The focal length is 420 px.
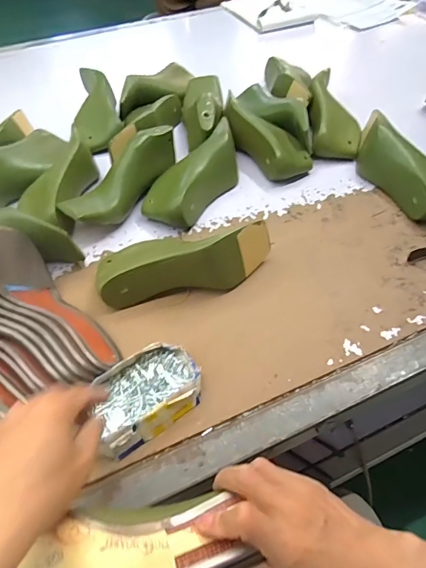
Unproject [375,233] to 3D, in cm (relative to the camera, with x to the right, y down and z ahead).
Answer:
(23.5, -7.3, 60.1)

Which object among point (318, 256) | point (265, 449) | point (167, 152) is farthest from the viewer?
point (167, 152)

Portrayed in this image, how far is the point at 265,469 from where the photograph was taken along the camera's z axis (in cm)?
32.8

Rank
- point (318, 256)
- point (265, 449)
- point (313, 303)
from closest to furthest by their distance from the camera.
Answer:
point (265, 449) → point (313, 303) → point (318, 256)

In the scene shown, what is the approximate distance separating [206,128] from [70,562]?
0.596 metres

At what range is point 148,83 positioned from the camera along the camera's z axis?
0.808 metres

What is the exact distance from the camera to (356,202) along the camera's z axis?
649mm

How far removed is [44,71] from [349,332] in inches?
37.75

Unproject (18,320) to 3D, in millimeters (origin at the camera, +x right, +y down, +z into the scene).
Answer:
(-215, 41, 461)

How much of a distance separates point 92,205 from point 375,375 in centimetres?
42.1

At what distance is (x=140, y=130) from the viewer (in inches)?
26.49

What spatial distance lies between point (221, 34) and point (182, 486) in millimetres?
1254

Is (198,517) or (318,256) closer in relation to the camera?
(198,517)

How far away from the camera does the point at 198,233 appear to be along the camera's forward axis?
0.616 metres

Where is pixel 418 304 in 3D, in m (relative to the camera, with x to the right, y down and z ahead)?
(0.253, 0.025, 0.513)

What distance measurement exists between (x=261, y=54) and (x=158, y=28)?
31.0cm

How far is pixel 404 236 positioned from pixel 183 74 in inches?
22.03

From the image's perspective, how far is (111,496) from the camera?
15.02 inches

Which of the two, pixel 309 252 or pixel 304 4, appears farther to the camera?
pixel 304 4

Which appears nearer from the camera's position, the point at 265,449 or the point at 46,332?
the point at 265,449

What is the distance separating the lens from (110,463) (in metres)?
0.403

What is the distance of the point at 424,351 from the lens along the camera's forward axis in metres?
0.467

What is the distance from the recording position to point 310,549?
11.23 inches
